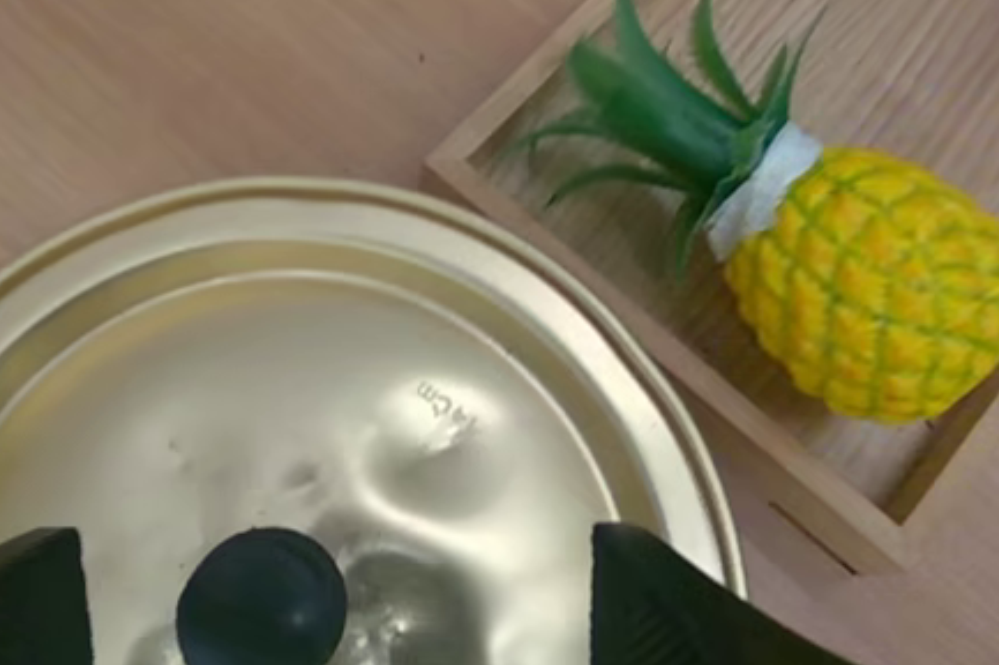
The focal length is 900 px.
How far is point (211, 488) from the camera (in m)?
0.17
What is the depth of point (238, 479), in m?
0.17
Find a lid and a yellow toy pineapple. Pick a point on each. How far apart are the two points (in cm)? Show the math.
Lid: at (349, 365), depth ≈ 17.9 cm
Yellow toy pineapple: at (870, 273), depth ≈ 19.8 cm
Gap in the image plane ≈ 11.5 cm
Depth gap = 19.8 - 17.9 = 1.9 cm
Straight-line distance = sqrt(gap in the image plane^2 + depth gap^2) = sqrt(11.5^2 + 1.9^2) = 11.7 cm
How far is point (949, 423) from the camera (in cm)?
24.4
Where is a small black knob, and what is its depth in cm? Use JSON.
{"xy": [261, 608], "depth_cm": 13.6}
